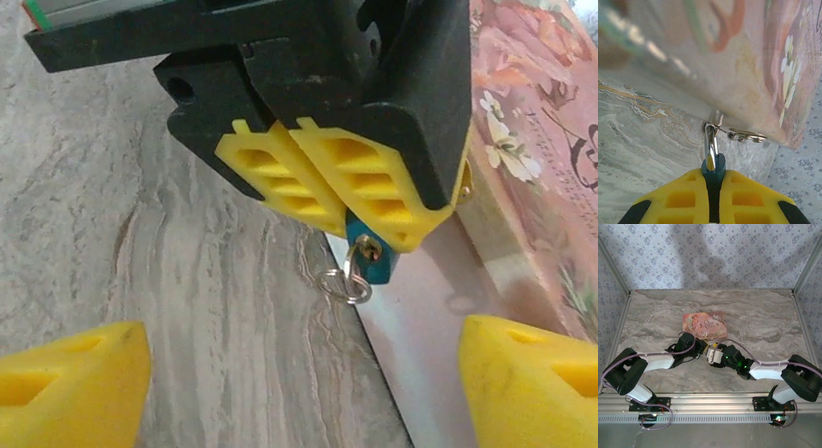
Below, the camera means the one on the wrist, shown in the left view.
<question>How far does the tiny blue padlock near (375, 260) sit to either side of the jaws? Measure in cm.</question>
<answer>right by 2.0 cm</answer>
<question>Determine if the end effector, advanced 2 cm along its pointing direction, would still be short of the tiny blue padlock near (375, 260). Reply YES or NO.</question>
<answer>YES</answer>
